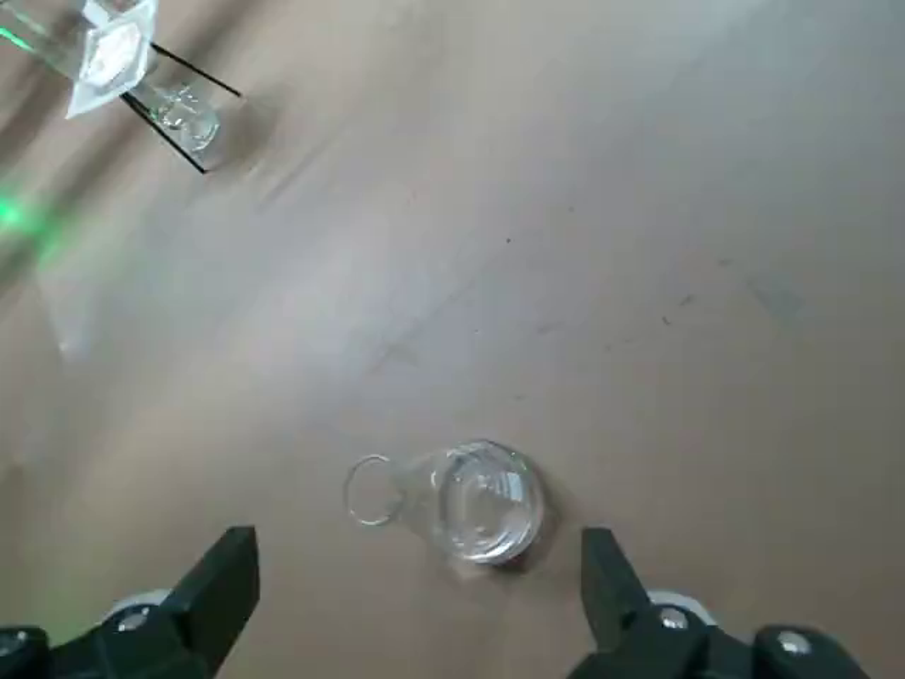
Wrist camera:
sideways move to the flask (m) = right: 0.02
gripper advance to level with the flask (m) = 0.24
